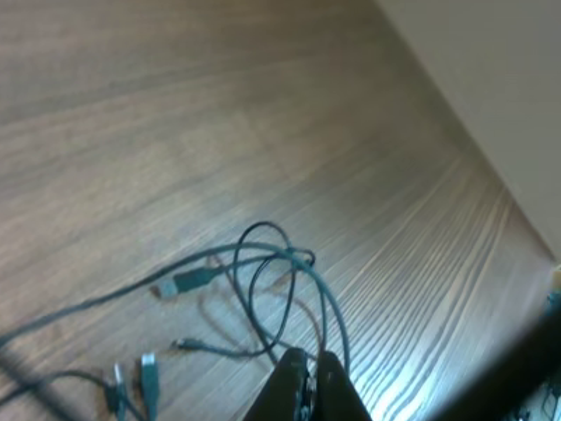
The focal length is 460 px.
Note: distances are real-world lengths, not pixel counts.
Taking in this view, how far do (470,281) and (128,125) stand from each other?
1.570 feet

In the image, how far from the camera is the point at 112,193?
14.50 inches

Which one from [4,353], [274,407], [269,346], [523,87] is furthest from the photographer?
[523,87]

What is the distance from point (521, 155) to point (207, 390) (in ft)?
2.232

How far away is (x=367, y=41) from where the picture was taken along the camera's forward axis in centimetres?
72.6

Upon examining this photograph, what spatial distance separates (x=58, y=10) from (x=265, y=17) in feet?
0.852

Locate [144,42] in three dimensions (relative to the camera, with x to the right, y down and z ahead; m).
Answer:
(-0.132, -0.164, 0.453)

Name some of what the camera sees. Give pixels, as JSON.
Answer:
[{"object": "cables", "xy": [192, 283]}]

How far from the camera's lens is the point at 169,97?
0.442 meters

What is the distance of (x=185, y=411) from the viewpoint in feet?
1.075

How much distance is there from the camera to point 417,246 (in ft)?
1.879

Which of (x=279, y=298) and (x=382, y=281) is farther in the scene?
(x=382, y=281)

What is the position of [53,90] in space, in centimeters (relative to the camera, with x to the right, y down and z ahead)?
(-18.1, -9.7, 37.7)

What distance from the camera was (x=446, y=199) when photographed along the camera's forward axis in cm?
66.5

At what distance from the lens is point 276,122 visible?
20.28 inches

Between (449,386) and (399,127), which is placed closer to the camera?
(449,386)

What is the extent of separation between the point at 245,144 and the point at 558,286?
64.2 cm

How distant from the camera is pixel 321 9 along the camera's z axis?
2.243 ft
